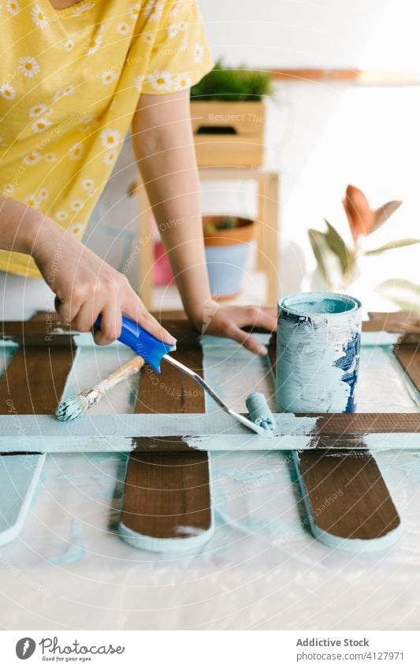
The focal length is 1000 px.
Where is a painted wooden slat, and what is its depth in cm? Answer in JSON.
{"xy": [349, 481], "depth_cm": 103.7}
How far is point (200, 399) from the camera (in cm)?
122.0
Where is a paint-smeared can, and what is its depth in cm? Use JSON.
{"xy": [317, 352], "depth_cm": 113.0}
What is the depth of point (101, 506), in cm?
101.8
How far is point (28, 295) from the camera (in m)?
1.576
